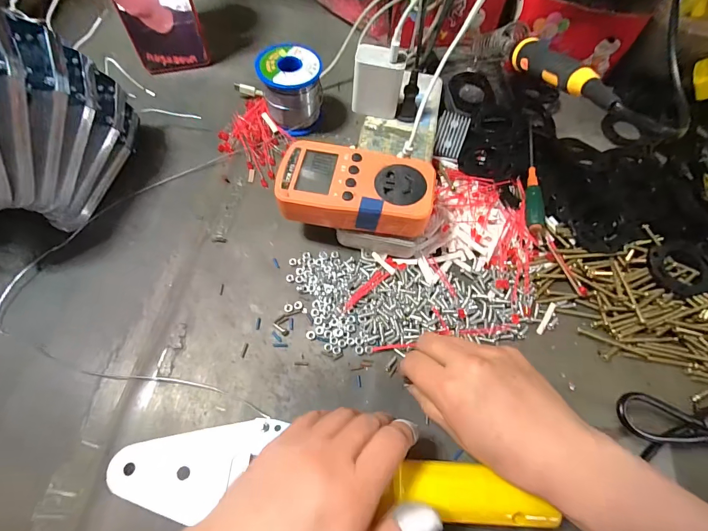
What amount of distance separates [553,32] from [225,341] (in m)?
0.49

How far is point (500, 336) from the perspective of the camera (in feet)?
0.99

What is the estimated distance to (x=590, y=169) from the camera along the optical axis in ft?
1.20

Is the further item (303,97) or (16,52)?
(303,97)

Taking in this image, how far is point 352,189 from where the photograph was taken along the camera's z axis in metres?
0.28

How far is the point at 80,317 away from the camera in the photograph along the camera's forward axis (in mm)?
291

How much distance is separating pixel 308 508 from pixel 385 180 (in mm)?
225

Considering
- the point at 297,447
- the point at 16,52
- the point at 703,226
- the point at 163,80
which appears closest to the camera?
the point at 297,447

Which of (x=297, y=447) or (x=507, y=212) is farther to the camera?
(x=507, y=212)

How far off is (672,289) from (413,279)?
0.753 feet

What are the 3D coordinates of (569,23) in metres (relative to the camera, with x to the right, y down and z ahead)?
(0.245, -0.275, 0.401)

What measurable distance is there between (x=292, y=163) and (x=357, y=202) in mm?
67

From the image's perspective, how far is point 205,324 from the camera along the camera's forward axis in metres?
0.29

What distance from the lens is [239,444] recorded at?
0.772ft

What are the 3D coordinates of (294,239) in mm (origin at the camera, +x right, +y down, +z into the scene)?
(-56, -25, 333)

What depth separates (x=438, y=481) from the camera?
21.8 cm

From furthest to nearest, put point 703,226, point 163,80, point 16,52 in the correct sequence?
point 163,80
point 703,226
point 16,52

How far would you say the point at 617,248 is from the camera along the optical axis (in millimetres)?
328

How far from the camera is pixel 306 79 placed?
13.74 inches

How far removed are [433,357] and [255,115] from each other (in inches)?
12.54

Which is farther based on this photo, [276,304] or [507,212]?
[507,212]

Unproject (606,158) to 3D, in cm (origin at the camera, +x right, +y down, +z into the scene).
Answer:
(27.5, -11.6, 38.3)

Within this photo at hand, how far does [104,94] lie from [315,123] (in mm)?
199
